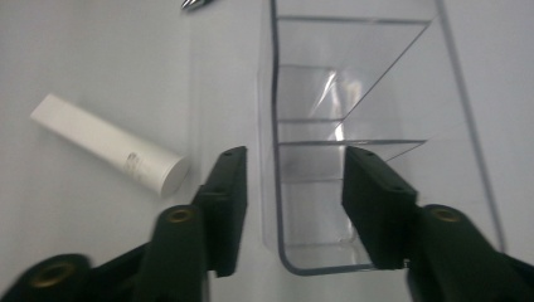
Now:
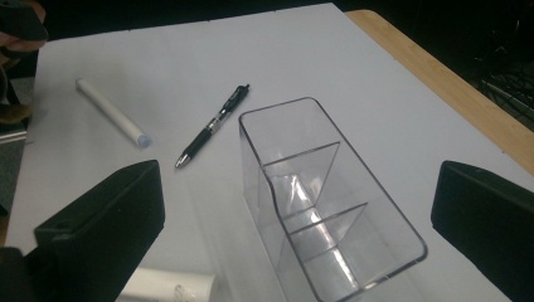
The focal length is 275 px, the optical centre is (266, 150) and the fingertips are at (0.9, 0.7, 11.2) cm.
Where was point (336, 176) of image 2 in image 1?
[393, 87]
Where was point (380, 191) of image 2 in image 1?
[464, 133]
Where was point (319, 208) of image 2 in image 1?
[346, 124]
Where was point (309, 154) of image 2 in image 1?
[366, 27]
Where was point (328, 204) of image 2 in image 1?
[360, 124]
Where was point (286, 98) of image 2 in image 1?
out of view
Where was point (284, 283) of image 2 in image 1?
[264, 196]
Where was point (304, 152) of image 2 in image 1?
[358, 20]
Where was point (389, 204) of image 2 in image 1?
[469, 156]
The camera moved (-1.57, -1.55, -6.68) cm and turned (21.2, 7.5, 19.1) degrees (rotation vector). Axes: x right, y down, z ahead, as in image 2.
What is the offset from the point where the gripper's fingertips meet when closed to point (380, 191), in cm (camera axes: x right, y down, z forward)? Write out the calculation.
Same point in image 1: (464, 133)
Lens distortion: small
With the camera's turn undone = (464, 133) rotated by (-21.2, -7.5, -19.1) degrees = (416, 178)
Parallax in x = 416 - 380 = 36 px
Pixels from centre = 416 - 266 = 150 px
Depth = (focal length * move right - pixels from centre * move ahead) / parallax = (275 * (-1.57) - 150 * (-6.68)) / 36 = (-431.75 - (-1002)) / 36 = 570.25 / 36 = 15.8 cm
Right of the camera = (x - centre x) * depth / focal length = (380 - 266) * 15.8 / 275 = 6.5 cm
Down from the camera = (y - centre y) * depth / focal length = (191 - 150) * 15.8 / 275 = 2.4 cm
Offset = (right, down, depth) - fingertips = (6.5, 2.4, 15.8) - (0.9, 0.7, 11.2) = (5.6, 1.7, 4.6) cm
Between the fingers? no
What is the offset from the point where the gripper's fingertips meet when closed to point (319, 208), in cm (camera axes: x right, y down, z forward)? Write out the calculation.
Same point in image 1: (346, 124)
Lens distortion: small
With the camera's turn undone = (346, 124) rotated by (-21.2, -7.5, -19.1) degrees = (314, 206)
Parallax in x = 314 - 319 = -5 px, too small to triangulate
Depth ~ 25.2 cm
Right of the camera = (x - centre x) * depth / focal length = (319 - 266) * 25.2 / 275 = 4.9 cm
Down from the camera = (y - centre y) * depth / focal length = (208 - 150) * 25.2 / 275 = 5.3 cm
Offset = (right, down, depth) - fingertips = (4.9, 5.3, 25.2) - (0.9, 0.7, 11.2) = (4.0, 4.6, 14.0) cm
Between the fingers? no
